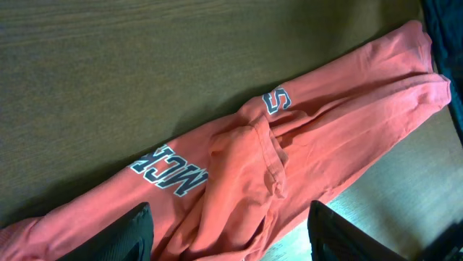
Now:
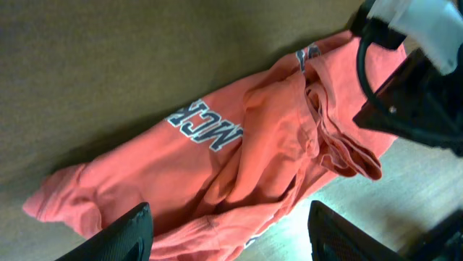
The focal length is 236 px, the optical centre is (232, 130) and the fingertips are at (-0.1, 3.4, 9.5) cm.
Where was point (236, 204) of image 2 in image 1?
[200, 253]
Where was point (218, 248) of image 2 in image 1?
out of view
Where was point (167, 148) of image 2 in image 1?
[129, 195]
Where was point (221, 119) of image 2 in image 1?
[186, 163]
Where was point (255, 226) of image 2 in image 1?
out of view
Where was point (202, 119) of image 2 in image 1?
[168, 165]
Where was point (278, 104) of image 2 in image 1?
[241, 149]
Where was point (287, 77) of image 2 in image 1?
[250, 121]
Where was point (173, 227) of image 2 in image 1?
out of view
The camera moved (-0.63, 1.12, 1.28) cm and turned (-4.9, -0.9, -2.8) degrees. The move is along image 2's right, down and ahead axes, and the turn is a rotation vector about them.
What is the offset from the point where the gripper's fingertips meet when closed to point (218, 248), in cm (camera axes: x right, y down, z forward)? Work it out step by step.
Match in image 1: out of view, so can't triangulate
Estimated depth: about 25.3 cm
Right of the camera = (x - centre x) * depth / focal length = (218 - 232) * 25.3 / 236 = -1.5 cm
Down from the camera = (y - centre y) * depth / focal length = (248 - 130) * 25.3 / 236 = 12.7 cm
Offset = (right, down, depth) - fingertips = (-1.5, 12.7, 25.3) - (-0.1, 3.4, 9.5) = (-1.4, 9.3, 15.8) cm
Between the fingers? no
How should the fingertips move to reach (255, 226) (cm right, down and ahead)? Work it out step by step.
Match in image 1: out of view, so can't triangulate
Estimated depth: about 25.9 cm
Right of the camera = (x - centre x) * depth / focal length = (255 - 232) * 25.9 / 236 = 2.5 cm
Down from the camera = (y - centre y) * depth / focal length = (226 - 130) * 25.9 / 236 = 10.5 cm
Offset = (right, down, depth) - fingertips = (2.5, 10.5, 25.9) - (-0.1, 3.4, 9.5) = (2.6, 7.1, 16.4) cm
Between the fingers? no
